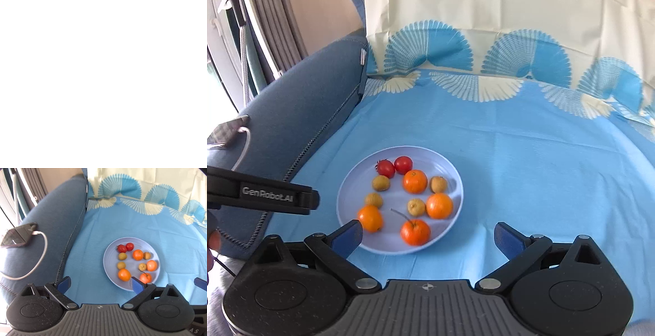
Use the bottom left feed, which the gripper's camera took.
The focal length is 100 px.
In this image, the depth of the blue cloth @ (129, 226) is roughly 16.0 in.
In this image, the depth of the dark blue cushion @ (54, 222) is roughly 10.4 in.
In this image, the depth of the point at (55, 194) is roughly 12.7 in.
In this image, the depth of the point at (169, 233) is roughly 14.9 in.
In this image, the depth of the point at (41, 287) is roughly 3.4 in.
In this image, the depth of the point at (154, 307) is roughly 2.1 in.
